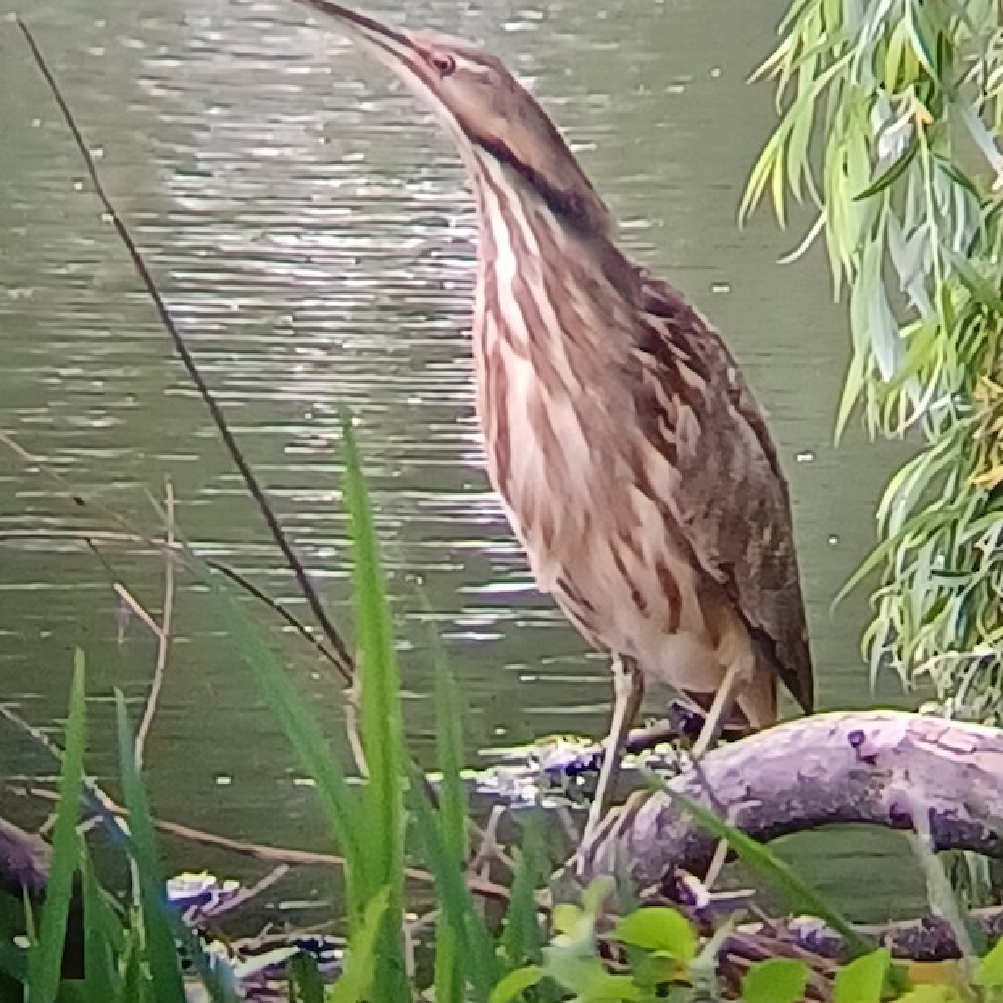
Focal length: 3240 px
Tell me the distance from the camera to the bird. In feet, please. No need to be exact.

6 feet

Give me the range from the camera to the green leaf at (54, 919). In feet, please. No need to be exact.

6 feet

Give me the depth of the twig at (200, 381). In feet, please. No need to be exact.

6 feet

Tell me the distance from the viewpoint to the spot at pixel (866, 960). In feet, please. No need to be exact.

6 feet

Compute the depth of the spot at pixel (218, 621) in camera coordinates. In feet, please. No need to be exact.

6 feet

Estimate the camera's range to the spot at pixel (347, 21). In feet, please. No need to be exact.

6 feet

